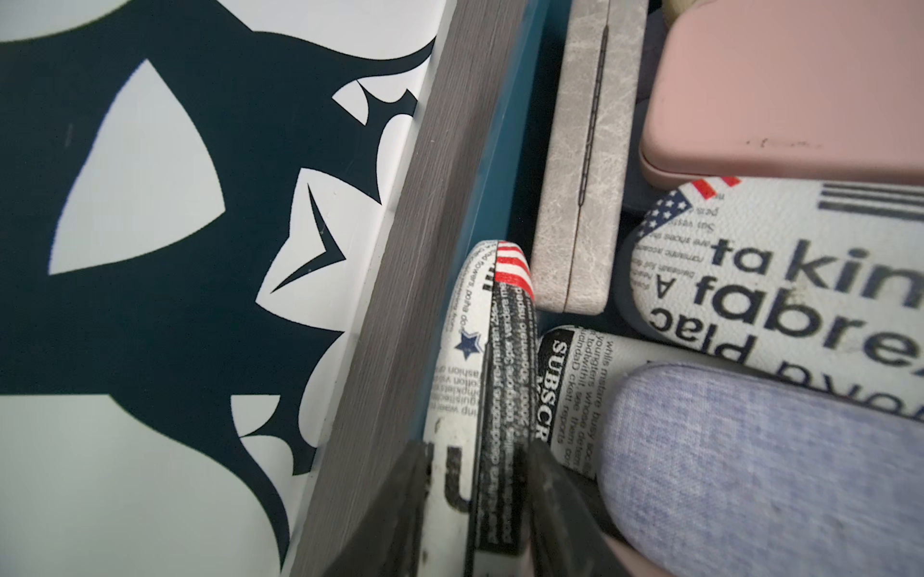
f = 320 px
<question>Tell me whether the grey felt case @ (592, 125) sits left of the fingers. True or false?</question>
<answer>False.</answer>
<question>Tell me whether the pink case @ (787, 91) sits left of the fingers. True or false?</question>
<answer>False.</answer>
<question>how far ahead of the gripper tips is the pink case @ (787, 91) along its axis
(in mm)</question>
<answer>Around 61 mm.</answer>
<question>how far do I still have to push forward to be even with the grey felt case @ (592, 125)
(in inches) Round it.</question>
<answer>Around 3 in.</answer>
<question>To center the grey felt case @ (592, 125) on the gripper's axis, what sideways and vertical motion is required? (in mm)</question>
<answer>51 mm to the right / 80 mm up.</answer>
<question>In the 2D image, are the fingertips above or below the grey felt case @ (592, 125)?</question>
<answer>Below.</answer>
